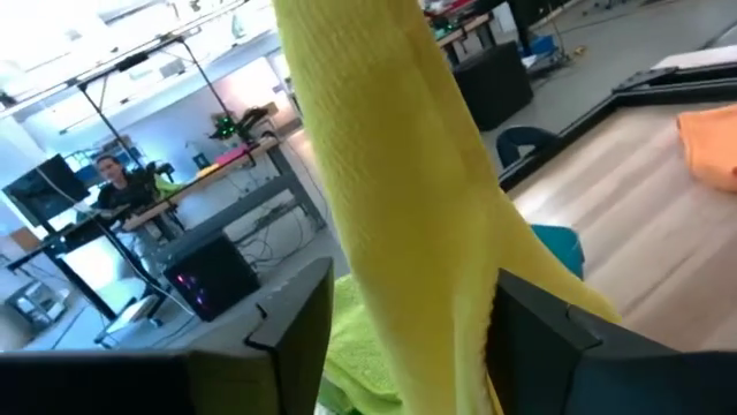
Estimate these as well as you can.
- Could you tell me how far to the left or right the hanging yellow towel at <392, 196> is from the fingers?
- left 0.5cm
- Measure how far the hanging yellow towel at <392, 196> sits above or below the gripper's centerline in the wrist view.
- up 2.5cm
